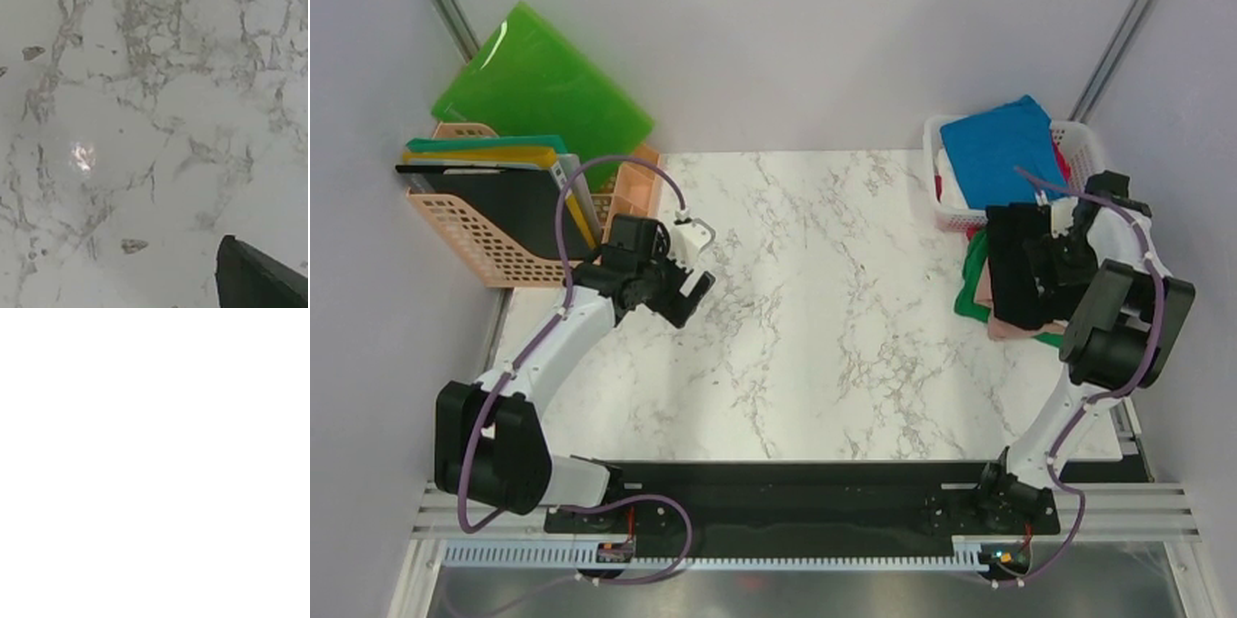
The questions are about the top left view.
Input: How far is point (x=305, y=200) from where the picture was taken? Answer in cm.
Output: The depth is 26 cm.
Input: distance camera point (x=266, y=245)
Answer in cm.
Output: Approximately 26 cm.
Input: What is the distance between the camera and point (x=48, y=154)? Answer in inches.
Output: It's 10 in away.
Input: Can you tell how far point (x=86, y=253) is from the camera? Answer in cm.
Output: I'd estimate 26 cm.
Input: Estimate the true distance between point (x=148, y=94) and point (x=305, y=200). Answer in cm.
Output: It's about 8 cm.
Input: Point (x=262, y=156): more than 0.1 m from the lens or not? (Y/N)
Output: Y
